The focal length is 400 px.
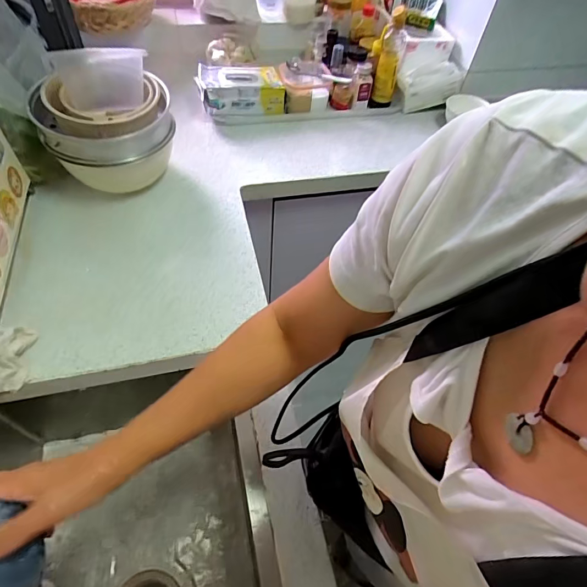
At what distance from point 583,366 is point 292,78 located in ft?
3.503

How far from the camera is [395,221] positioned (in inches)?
10.36

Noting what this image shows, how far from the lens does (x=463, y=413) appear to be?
25.0 cm

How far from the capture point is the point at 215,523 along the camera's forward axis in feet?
2.238

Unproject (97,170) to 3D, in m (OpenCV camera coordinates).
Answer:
(-0.385, -0.242, 0.782)

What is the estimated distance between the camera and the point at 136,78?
814mm

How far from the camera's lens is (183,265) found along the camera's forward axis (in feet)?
2.527

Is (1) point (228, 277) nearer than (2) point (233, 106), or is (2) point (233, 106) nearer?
(1) point (228, 277)

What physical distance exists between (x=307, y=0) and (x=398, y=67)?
0.384 meters

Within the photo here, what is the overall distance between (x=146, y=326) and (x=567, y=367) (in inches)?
24.54

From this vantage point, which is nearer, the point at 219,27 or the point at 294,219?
the point at 294,219

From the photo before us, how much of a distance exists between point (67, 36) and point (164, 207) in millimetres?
406

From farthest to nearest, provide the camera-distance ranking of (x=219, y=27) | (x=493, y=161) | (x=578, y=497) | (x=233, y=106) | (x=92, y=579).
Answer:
(x=219, y=27) → (x=233, y=106) → (x=92, y=579) → (x=493, y=161) → (x=578, y=497)

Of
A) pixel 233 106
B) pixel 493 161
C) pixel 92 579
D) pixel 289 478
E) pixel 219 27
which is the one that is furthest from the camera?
pixel 219 27

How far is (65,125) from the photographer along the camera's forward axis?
0.707 meters

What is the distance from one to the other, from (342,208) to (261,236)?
0.232m

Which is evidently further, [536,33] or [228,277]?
[536,33]

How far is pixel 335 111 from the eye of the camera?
1.104m

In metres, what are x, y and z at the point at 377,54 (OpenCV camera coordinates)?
(0.229, -0.652, 1.085)

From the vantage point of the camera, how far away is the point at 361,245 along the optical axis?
0.298m

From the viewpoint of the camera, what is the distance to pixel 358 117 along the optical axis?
3.655 ft

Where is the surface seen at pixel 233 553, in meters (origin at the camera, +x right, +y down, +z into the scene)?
(-0.100, 0.435, 0.666)

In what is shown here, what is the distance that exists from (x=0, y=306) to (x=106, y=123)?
366mm
